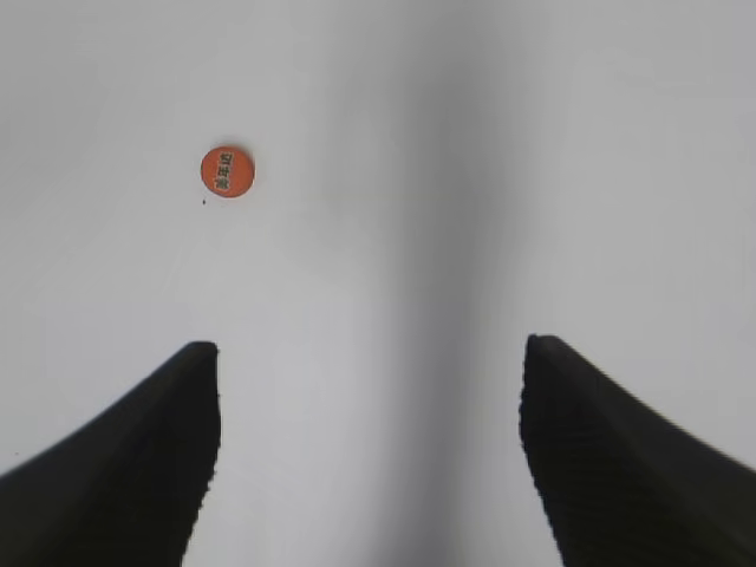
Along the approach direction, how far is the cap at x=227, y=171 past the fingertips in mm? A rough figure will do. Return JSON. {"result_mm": 221}
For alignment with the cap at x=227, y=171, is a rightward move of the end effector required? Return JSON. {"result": false}
